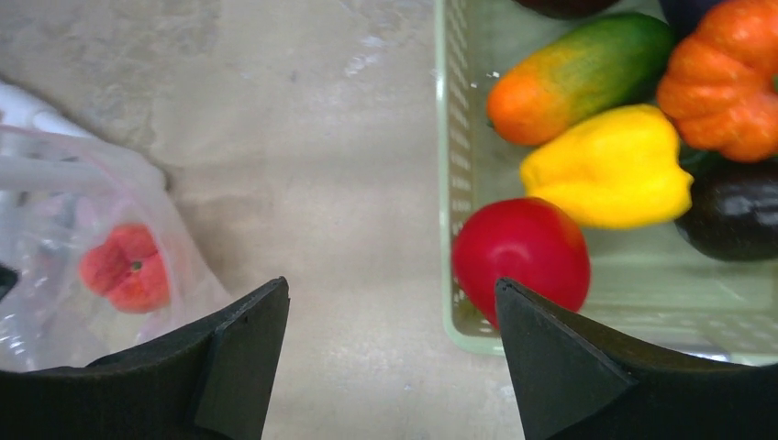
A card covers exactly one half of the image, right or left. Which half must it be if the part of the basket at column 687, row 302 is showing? Left
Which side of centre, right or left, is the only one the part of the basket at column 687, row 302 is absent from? Left
